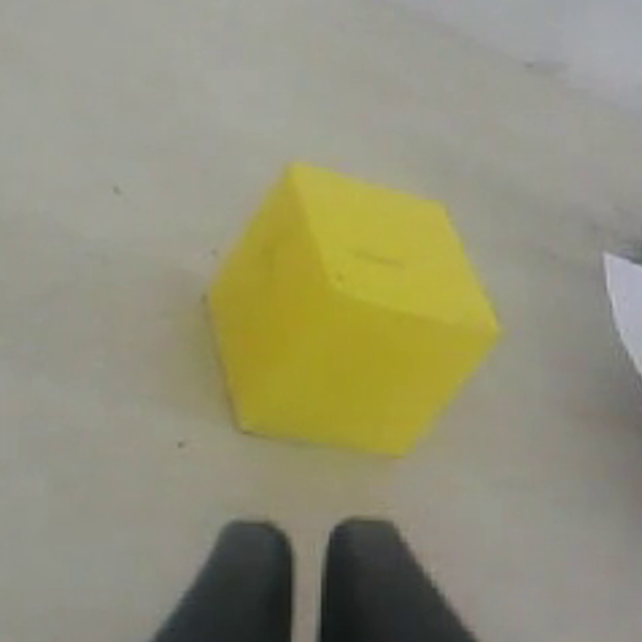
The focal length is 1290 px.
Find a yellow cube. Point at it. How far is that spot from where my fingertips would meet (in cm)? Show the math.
Where the fingertips would meet: at (308, 617), depth ~ 12.1 cm
Yellow cube: at (349, 311), depth ~ 36.5 cm
Forward = object depth - fingertip depth = 36.5 - 12.1 = 24.4 cm
Right of the fingertips ~ 1.1 cm
Down from the fingertips ~ -2.9 cm
Distance = sqrt(forward**2 + right**2 + down**2) = sqrt(24.4**2 + 1.1**2 + (-2.9)**2) = 24.6 cm
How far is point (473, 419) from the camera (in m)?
0.462
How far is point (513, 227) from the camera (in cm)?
58.3
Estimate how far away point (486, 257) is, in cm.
55.2
